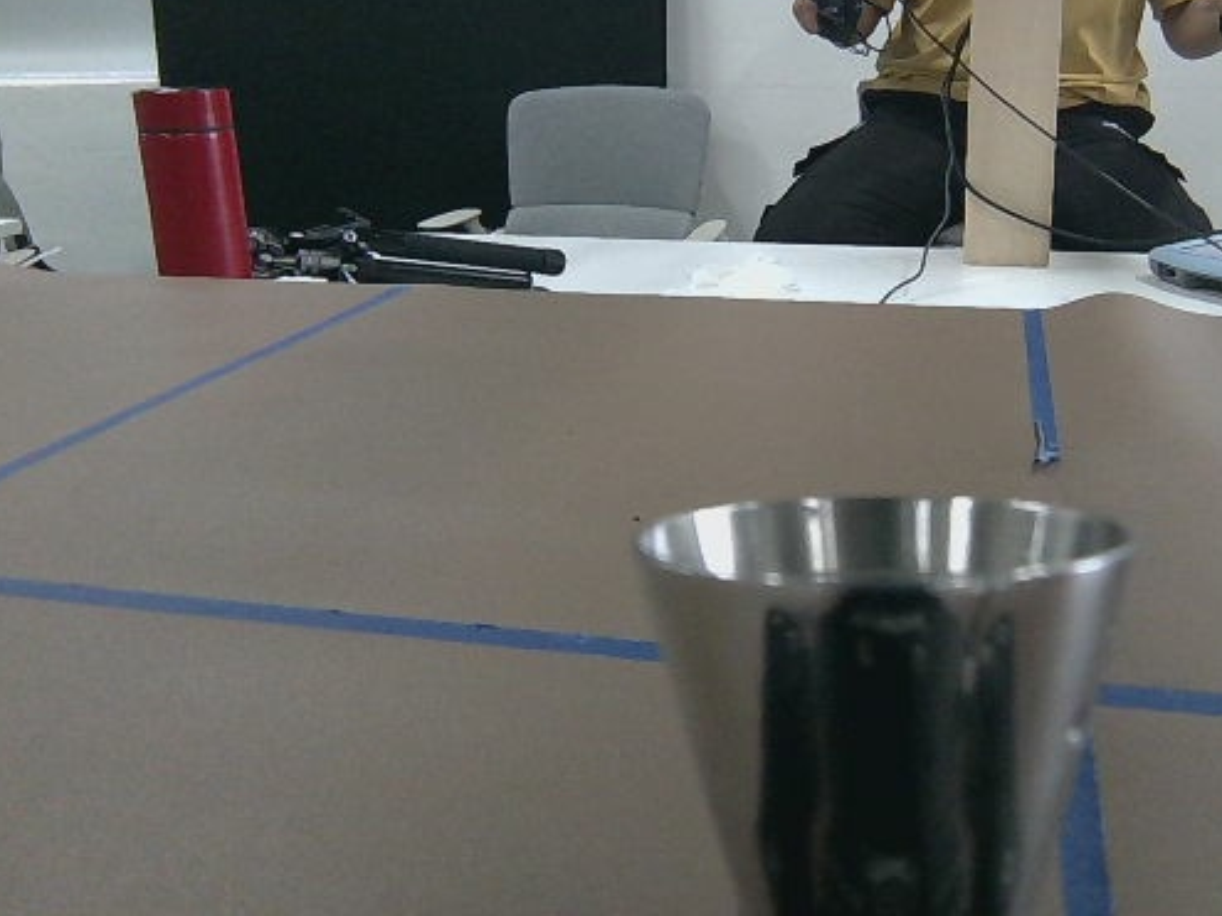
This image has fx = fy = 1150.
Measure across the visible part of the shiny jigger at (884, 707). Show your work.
Actual span ≈ 6.6 cm
Edges: (682, 707), (1089, 707)
Span in pixels = 1089 − 682 = 407 px
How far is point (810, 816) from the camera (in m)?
0.175
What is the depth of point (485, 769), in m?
0.272
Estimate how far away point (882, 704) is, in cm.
16.9
